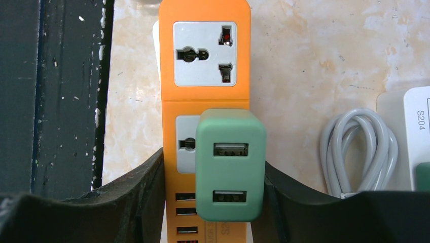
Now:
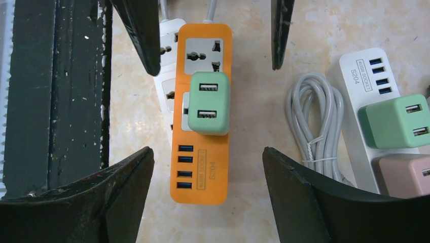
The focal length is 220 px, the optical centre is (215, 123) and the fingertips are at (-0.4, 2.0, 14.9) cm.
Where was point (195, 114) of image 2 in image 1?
[209, 196]
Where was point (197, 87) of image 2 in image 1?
[209, 149]
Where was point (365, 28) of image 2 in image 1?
out of view
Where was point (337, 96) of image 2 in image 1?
[392, 144]
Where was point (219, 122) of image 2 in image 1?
[251, 213]
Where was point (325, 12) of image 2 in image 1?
[393, 20]
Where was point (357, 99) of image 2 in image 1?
[417, 152]
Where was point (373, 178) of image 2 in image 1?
out of view
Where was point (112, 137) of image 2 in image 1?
[108, 149]
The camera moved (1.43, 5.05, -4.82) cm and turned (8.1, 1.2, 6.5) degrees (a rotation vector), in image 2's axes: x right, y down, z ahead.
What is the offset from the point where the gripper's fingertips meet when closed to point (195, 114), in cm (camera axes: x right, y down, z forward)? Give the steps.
Same point in image 1: (209, 196)
Lens distortion: small
Corrected for the turn = (209, 196) rotated by (-8.1, -1.2, -6.5) degrees = (215, 233)
Disparity in y = 233 - 114 = 119 px
Pixels from centre = 233 - 123 = 110 px
Depth = (focal length · move down - pixels from centre · move ahead) / disparity = (220 · 5.05 - 110 · (-4.82)) / 119 = (1111 - (-530.2)) / 119 = 1641.2 / 119 = 13.8 cm
Right of the camera = (x - centre x) · depth / focal length = (195 - 215) · 13.8 / 220 = -1.3 cm
Down from the camera = (y - centre y) · depth / focal length = (114 - 123) · 13.8 / 220 = -0.6 cm
From the fingertips = (right, down, depth) - fingertips = (-1.3, -0.6, 13.8) - (-0.4, 2.0, 14.9) = (-0.9, -2.6, -1.1) cm
Between the fingers? no
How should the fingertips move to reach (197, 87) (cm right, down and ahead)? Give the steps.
Same point in image 1: (209, 149)
Lens distortion: small
Corrected for the turn = (209, 149) rotated by (-8.1, -1.2, -6.5) degrees = (209, 182)
Disparity in y = 182 - 87 = 95 px
Pixels from centre = 182 - 123 = 59 px
Depth = (focal length · move down - pixels from centre · move ahead) / disparity = (220 · 5.05 - 59 · (-4.82)) / 95 = (1111 - (-284.38)) / 95 = 1395.38 / 95 = 14.7 cm
Right of the camera = (x - centre x) · depth / focal length = (197 - 215) · 14.7 / 220 = -1.2 cm
Down from the camera = (y - centre y) · depth / focal length = (87 - 123) · 14.7 / 220 = -2.4 cm
From the fingertips = (right, down, depth) - fingertips = (-1.2, -2.4, 14.7) - (-0.4, 2.0, 14.9) = (-0.8, -4.4, -0.2) cm
Between the fingers? no
